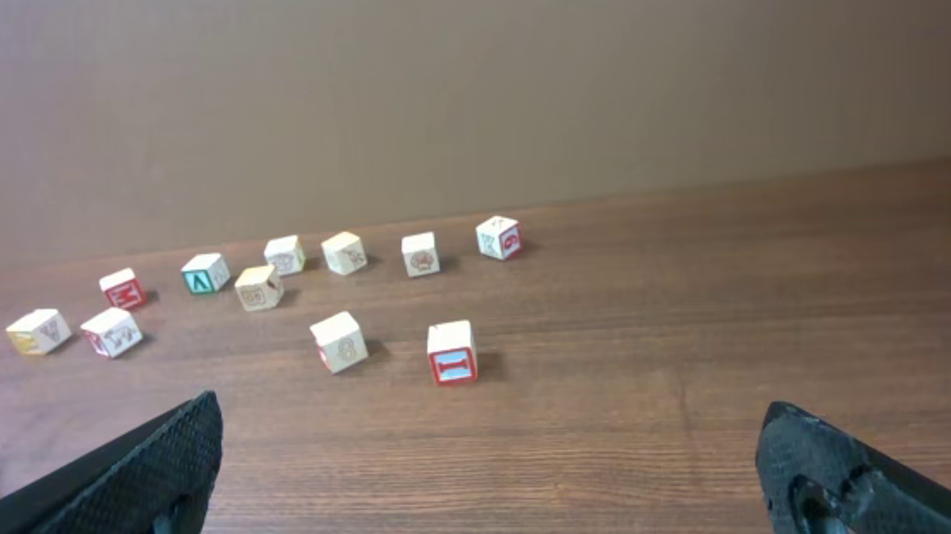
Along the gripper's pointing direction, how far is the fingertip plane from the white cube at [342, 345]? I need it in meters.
0.26 meters
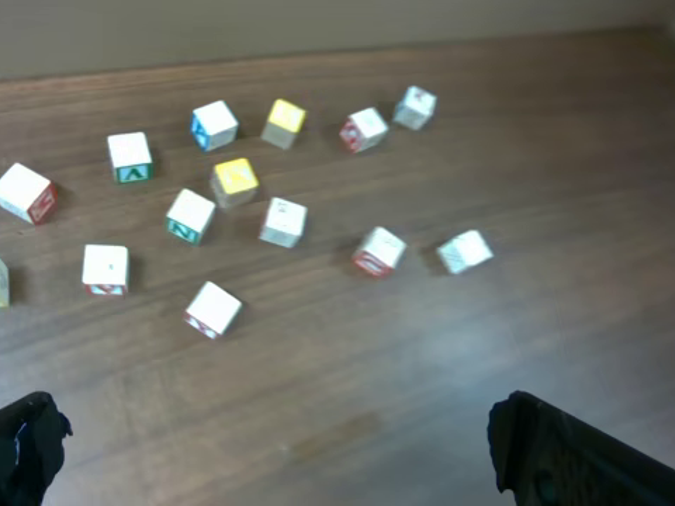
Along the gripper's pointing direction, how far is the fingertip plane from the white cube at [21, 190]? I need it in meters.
0.26 meters
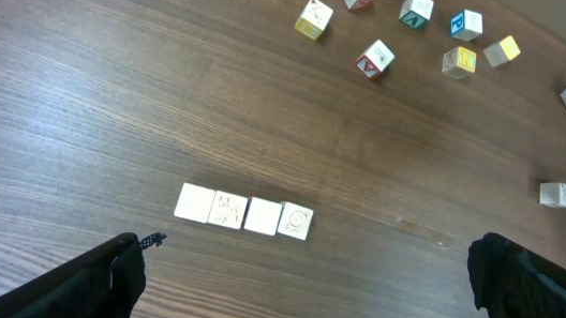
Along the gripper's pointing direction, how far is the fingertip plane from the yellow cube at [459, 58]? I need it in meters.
0.38 meters
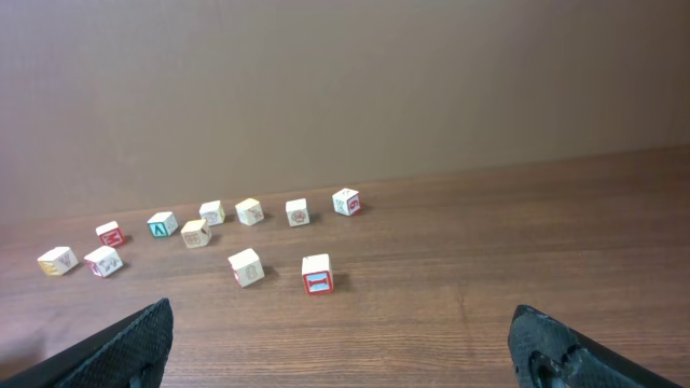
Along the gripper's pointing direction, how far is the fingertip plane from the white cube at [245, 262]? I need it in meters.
0.27 meters
